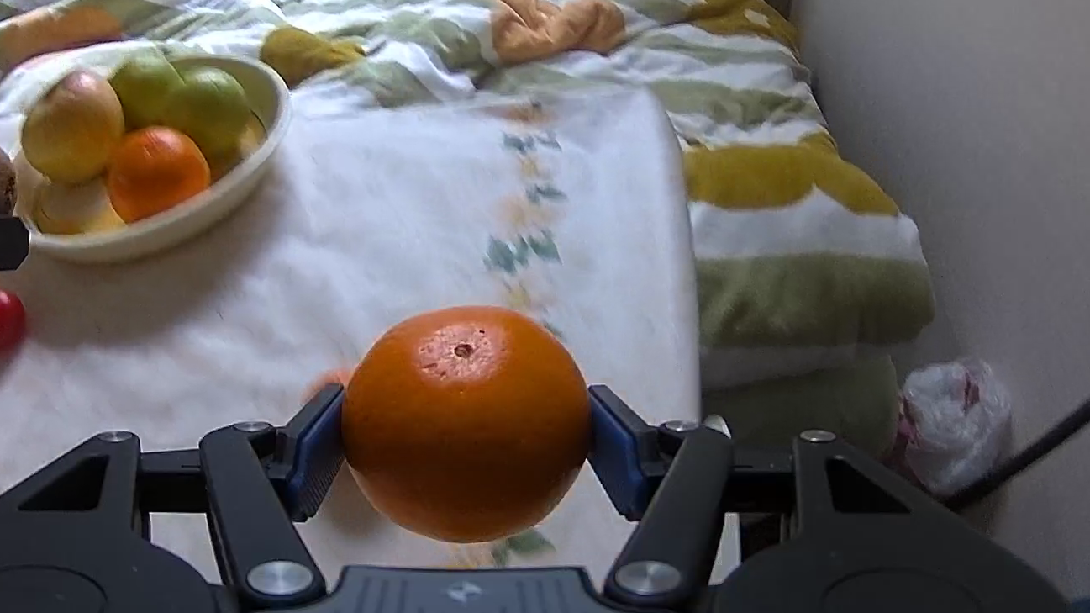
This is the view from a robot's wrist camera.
[INFO] camera-nearest of the large orange at 464,415 and the plastic bag: The large orange.
[INFO] range the bowl at 165,229 to the plastic bag at 955,408: 0.713 metres.
[INFO] the large orange at 464,415 width across: 0.048 metres.
[INFO] the red tomato at 2,320 z distance from camera: 0.246 metres.
[INFO] the bowl depth: 0.275 metres.
